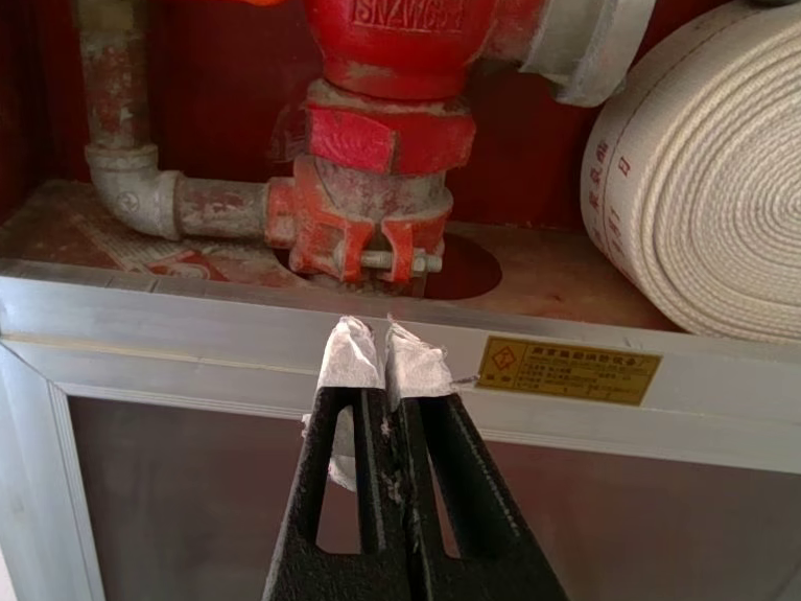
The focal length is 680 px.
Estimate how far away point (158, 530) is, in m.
0.450
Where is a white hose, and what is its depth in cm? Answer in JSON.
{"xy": [787, 163], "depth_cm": 31.7}
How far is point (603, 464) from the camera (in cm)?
38.9
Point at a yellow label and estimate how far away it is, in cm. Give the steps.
Pixel: (574, 372)
Endpoints: (483, 361), (651, 380)
Span in pixels = √((651 - 483)² + (380 - 361)²) = 169 px
Actual span ≈ 8.8 cm
Depth = focal length · actual span / span in pixels = 680 · 8.8 / 169 = 35.4 cm
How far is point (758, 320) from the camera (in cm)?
35.5
